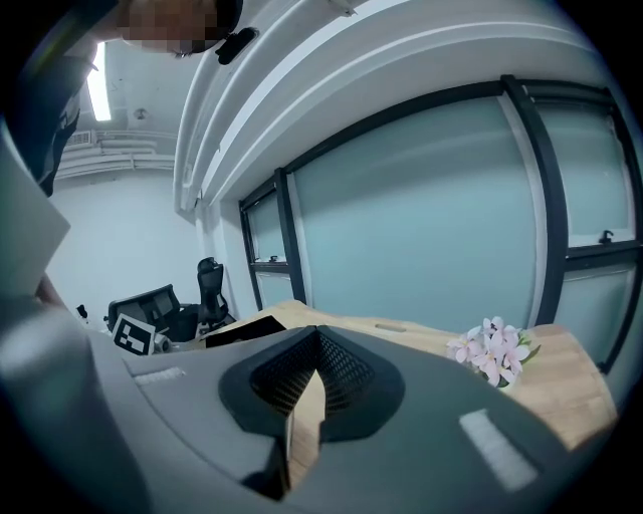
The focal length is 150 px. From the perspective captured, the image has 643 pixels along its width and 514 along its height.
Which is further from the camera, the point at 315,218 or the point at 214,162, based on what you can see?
the point at 214,162

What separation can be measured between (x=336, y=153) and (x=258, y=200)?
1012 millimetres

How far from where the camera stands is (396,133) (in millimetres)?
662

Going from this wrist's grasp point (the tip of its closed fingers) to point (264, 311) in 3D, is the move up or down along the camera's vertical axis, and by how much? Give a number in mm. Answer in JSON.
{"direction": "down", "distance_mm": 282}

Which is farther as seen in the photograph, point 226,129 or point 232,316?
point 232,316

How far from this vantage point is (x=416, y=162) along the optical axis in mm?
640

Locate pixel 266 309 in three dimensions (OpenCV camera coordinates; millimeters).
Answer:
(-316, 333, 839)

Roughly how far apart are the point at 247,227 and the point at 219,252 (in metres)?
0.586

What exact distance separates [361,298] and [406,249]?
449 mm

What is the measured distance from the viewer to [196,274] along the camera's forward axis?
2.099 meters

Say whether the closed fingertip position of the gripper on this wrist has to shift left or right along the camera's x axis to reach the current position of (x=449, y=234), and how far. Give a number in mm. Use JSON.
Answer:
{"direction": "right", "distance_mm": 639}

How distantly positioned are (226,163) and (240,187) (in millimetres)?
284

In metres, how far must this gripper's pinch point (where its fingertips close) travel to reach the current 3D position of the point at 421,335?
0.521

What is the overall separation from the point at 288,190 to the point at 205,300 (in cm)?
157.4

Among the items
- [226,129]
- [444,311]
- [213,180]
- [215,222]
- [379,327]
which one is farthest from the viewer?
[215,222]

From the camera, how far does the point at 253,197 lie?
5.188ft

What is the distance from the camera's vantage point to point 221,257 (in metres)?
1.868

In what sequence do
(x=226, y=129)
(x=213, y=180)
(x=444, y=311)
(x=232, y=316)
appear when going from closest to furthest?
(x=444, y=311) < (x=226, y=129) < (x=213, y=180) < (x=232, y=316)

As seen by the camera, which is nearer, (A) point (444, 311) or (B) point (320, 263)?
(A) point (444, 311)

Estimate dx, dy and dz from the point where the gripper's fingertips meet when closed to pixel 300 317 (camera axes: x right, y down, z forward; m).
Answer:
(-0.088, 0.262, 0.600)

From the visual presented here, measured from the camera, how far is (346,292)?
1.072 meters

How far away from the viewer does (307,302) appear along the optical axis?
1.324 m

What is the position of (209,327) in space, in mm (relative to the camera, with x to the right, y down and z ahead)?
(-1472, 990, 1634)

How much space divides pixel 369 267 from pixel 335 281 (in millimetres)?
305

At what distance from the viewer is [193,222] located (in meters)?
2.078

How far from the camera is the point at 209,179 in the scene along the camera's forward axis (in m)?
1.465

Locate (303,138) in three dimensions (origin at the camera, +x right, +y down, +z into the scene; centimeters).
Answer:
(-10.5, -74.5, 83.6)
